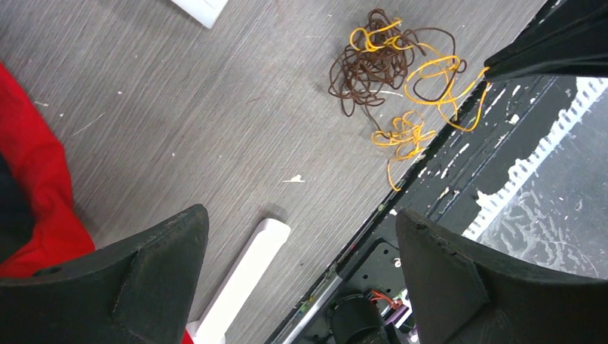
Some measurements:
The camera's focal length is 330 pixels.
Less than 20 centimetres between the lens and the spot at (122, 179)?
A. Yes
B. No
B. No
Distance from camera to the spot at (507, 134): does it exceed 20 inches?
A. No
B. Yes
A. No
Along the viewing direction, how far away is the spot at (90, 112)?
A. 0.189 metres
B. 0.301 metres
B. 0.301 metres
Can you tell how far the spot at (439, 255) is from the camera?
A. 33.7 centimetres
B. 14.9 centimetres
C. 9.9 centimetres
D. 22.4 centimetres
C. 9.9 centimetres
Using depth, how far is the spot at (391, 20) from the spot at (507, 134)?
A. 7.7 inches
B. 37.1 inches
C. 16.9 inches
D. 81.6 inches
A. 7.7 inches
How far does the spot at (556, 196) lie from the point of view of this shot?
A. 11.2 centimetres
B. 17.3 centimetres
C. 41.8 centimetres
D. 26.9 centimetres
C. 41.8 centimetres
